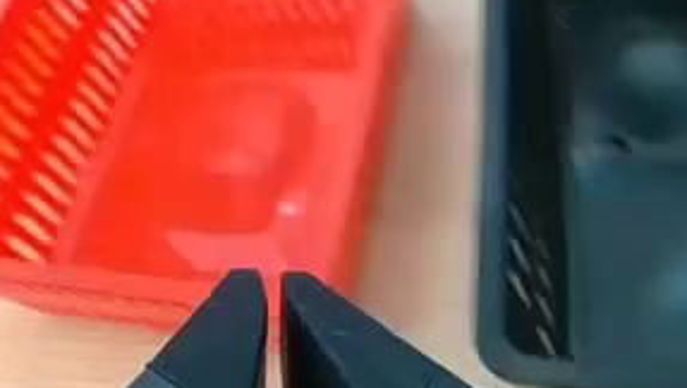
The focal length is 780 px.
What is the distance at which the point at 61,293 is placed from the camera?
17.3 centimetres

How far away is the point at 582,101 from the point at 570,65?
0.013m

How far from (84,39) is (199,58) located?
0.040m

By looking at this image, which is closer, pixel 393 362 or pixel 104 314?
pixel 393 362

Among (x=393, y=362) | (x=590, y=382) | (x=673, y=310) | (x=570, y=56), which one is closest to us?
(x=393, y=362)

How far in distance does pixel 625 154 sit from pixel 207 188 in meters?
0.114

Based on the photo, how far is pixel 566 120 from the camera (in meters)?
0.220

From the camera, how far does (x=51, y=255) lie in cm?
21.8

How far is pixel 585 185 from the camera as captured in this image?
0.683 feet

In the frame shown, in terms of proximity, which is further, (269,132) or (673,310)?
(269,132)

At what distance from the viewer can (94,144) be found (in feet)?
0.781

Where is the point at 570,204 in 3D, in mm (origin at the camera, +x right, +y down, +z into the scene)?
(55, 3, 205)

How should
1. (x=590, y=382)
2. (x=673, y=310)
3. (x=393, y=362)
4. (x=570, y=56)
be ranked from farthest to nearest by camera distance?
1. (x=570, y=56)
2. (x=673, y=310)
3. (x=590, y=382)
4. (x=393, y=362)

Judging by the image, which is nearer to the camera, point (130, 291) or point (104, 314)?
point (130, 291)

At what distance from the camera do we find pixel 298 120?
240mm

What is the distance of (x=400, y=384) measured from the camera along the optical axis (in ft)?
0.241

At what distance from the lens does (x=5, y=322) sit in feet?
0.699

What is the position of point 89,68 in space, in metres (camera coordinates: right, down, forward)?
(-0.081, -0.040, 0.237)

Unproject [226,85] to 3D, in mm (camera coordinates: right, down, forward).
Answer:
(-39, -36, 251)

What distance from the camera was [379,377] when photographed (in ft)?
0.245

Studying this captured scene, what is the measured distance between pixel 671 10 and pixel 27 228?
19.1cm

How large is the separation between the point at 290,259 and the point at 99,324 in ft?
0.183

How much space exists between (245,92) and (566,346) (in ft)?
0.404
